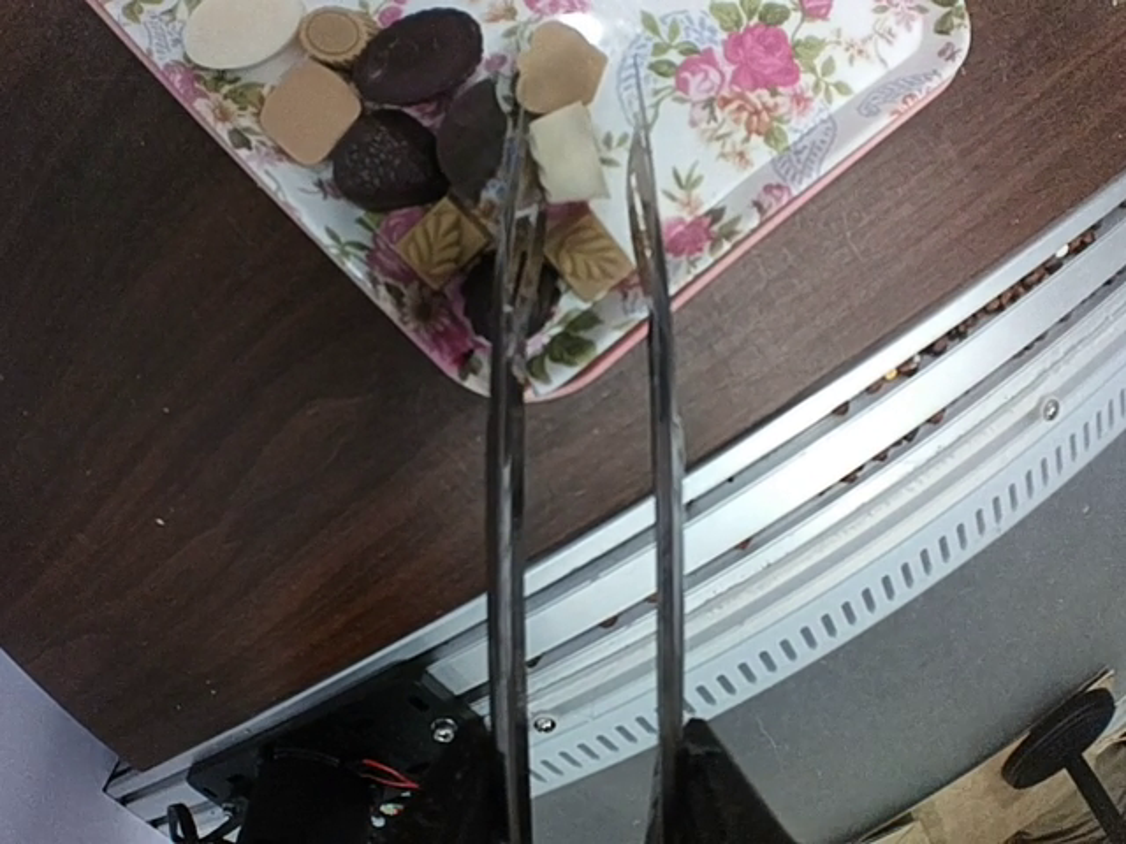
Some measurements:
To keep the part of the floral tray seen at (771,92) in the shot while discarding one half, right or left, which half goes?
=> left
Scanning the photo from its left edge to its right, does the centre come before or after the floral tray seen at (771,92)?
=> before
